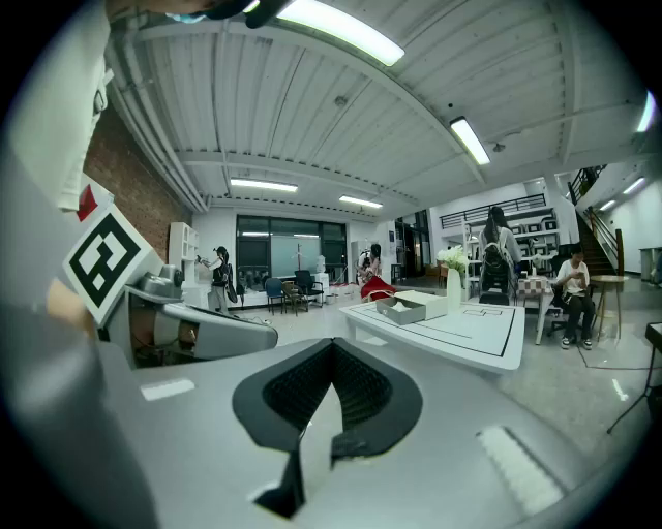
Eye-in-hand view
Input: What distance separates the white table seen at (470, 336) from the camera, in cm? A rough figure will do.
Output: 38
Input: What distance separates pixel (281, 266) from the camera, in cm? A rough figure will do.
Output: 445
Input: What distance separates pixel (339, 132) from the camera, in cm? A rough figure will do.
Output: 180
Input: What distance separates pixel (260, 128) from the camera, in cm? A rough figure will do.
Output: 159
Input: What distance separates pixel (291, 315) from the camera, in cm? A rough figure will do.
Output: 322
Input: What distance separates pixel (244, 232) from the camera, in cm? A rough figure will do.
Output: 401
